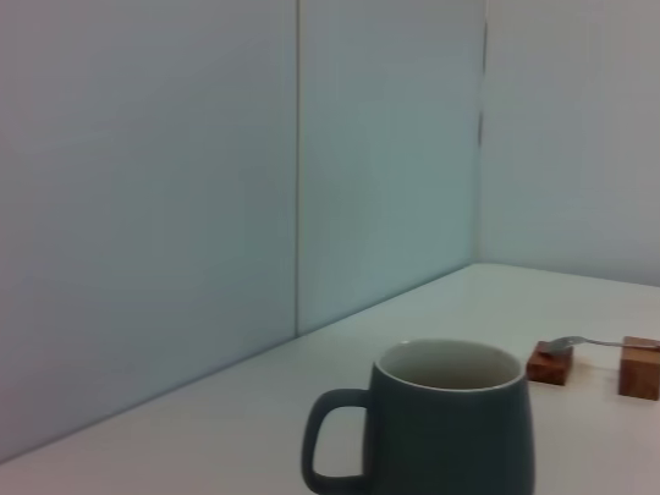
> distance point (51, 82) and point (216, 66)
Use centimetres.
Approximately 14 cm.
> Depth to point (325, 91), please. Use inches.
Close to 27 in.
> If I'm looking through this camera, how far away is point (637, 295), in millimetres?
852 mm from the camera.
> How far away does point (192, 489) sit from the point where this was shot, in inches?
Its depth is about 17 in.
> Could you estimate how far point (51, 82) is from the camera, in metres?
About 0.47 m.
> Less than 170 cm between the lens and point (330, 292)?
yes
